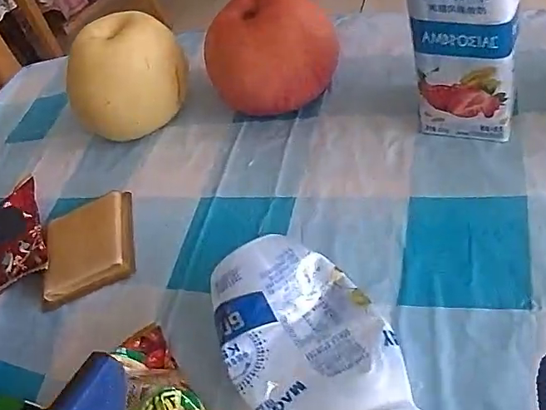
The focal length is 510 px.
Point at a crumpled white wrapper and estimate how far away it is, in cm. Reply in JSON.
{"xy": [312, 339], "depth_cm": 18.3}
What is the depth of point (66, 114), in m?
0.36
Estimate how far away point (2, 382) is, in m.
0.22
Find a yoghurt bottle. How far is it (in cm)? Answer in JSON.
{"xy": [462, 2], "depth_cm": 19.2}
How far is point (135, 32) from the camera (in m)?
0.27
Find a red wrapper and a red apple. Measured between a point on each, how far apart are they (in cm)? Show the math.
Red wrapper: pixel (22, 244), depth ≈ 25.0 cm
Red apple: pixel (269, 50), depth ≈ 25.4 cm
Difference in the image plane ≈ 17.5 cm
Depth difference = 25.4 - 25.0 = 0.4 cm
Distance = √(difference in the image plane² + depth difference²) = √(17.5² + 0.4²) = 17.5 cm
